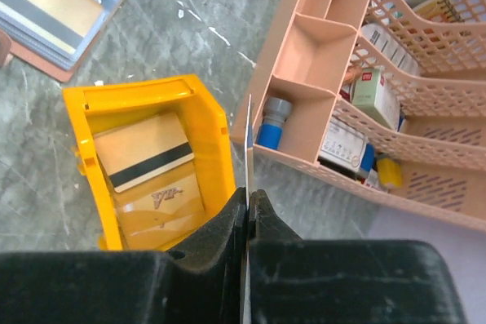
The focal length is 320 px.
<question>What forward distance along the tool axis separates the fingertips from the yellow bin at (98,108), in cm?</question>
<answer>11cm</answer>
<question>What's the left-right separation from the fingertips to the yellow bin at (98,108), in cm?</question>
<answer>left by 13cm</answer>
